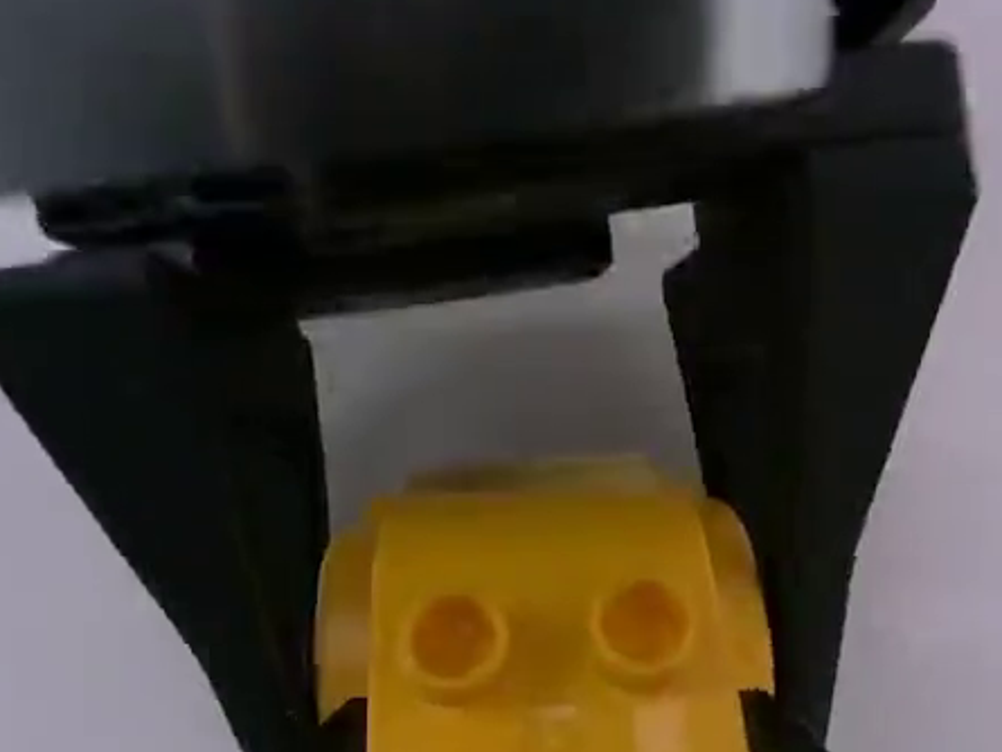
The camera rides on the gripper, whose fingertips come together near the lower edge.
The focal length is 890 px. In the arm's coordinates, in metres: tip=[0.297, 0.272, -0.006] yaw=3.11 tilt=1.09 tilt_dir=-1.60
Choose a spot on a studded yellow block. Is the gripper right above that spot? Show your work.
Studded yellow block: pixel (548, 638)
Spot straight below the gripper: (560, 746)
Offset right in the picture ≈ -0.001 m
Offset up in the picture ≈ 0.003 m
Picture right, in the arm's axes = (cos(yaw), sin(yaw)) = (cos(3.11), sin(3.11)) = (-1.000, 0.032)
Picture up, in the arm's axes = (-sin(yaw), cos(yaw)) = (-0.032, -1.000)
Move = offset right * picture right + offset up * picture up = -0.001 * (-1.000, 0.032) + 0.003 * (-0.032, -1.000) = (0.001, -0.003) m
Goal = tip + move = (0.297, 0.272) + (0.001, -0.003) = (0.298, 0.269) m
Length of the move = sqrt(0.001^2 + (-0.003)^2) = 0.003 m
Lined up (within 0.02 m)? 0.003 < 0.02, so yes
